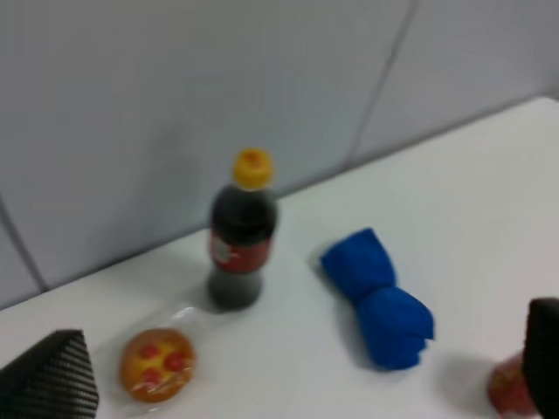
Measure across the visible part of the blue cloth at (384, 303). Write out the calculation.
Actual size ≈ 14.8 cm
Edge pixels: (348, 236), (416, 364)
Size in the image = √((416 − 348)² + (364 − 236)²) = 145 px
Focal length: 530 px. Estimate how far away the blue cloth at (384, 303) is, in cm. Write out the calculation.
Depth = focal length × actual size / size in the image = 530 × 14.8 / 145 = 54.1 cm
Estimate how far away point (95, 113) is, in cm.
41.1
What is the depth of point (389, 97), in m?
0.639
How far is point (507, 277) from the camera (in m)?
0.663
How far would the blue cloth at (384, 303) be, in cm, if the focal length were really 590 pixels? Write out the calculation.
Depth = focal length × actual size / size in the image = 590 × 14.8 / 145 = 60.2 cm
